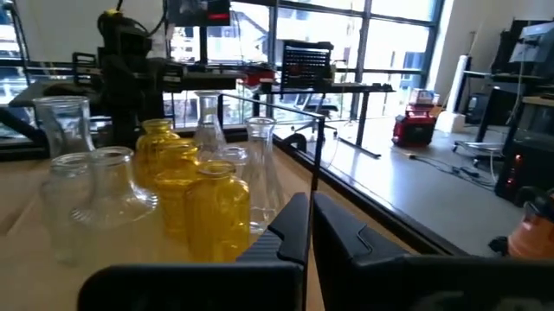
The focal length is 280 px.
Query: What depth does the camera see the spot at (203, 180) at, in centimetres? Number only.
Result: 25
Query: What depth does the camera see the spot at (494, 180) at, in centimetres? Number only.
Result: 281
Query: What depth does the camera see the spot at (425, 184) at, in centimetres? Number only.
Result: 268
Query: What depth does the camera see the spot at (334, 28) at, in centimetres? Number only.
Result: 392
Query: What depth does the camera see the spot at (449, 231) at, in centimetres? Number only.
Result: 193
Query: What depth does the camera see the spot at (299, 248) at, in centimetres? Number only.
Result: 6
